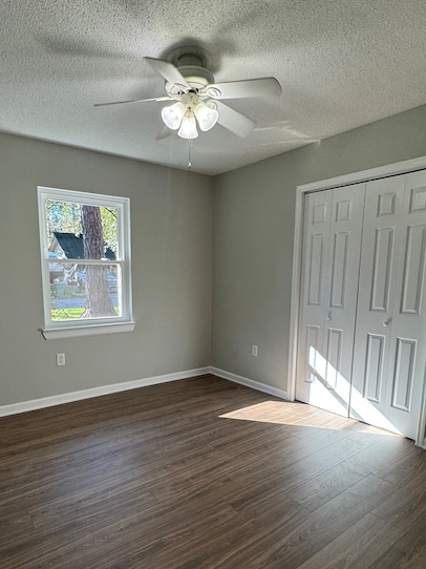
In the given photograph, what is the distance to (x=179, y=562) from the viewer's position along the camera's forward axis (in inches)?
58.2

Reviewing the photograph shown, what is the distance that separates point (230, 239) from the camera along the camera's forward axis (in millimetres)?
4463

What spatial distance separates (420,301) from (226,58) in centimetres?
220

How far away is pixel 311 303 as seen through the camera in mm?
3601

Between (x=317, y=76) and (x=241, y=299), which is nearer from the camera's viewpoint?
(x=317, y=76)

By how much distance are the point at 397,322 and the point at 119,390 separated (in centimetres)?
294

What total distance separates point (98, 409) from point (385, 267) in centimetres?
297

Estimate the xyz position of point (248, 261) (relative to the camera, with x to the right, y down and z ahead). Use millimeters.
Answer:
(402, -224, 4233)

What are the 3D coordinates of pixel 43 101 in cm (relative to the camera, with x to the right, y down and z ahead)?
(-124, -130, 265)

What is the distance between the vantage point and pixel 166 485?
2.08 metres

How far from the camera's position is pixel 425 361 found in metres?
2.73

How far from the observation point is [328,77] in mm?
2465

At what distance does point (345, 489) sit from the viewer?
210 cm

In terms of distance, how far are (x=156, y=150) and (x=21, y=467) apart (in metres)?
3.12

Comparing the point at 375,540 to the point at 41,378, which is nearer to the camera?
the point at 375,540

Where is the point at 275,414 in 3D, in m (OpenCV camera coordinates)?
(0.61, 1.31, 3.33)

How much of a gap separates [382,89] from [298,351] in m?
2.30

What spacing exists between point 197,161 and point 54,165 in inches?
59.7

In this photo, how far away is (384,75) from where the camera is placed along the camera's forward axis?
2.45 m

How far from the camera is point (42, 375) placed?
334 cm

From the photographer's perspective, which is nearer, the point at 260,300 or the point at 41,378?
the point at 41,378

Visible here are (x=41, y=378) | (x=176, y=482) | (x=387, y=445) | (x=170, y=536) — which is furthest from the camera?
(x=41, y=378)

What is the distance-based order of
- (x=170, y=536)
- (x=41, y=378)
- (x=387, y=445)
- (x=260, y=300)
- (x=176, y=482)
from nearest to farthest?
(x=170, y=536) → (x=176, y=482) → (x=387, y=445) → (x=41, y=378) → (x=260, y=300)
